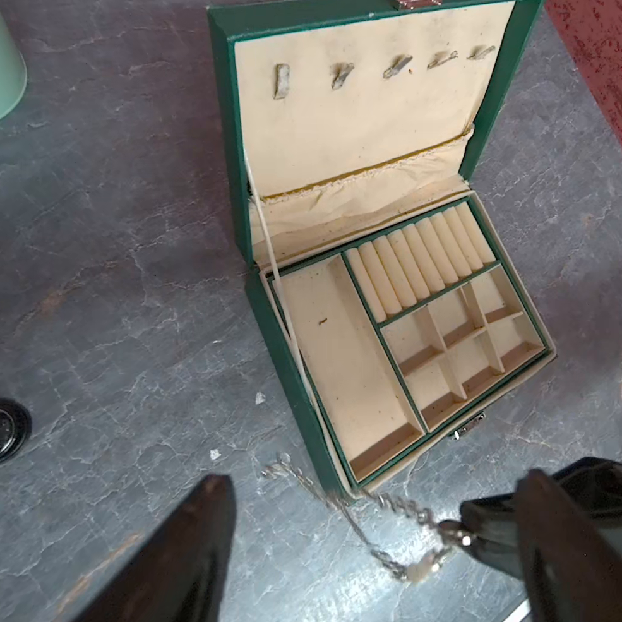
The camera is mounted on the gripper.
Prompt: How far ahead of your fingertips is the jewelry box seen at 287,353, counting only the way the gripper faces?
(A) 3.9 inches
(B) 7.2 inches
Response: (B) 7.2 inches

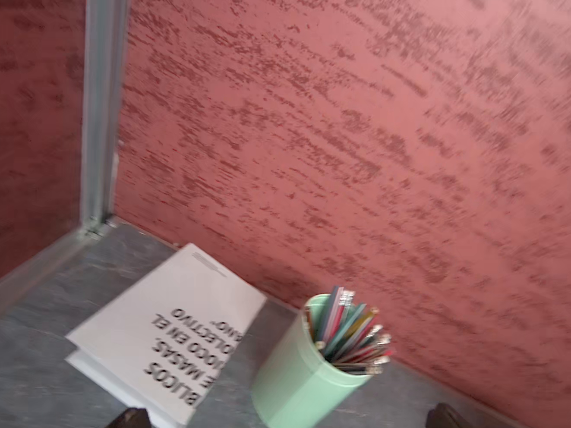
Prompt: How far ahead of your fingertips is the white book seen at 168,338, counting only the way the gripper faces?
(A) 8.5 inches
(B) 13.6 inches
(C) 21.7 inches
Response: (A) 8.5 inches

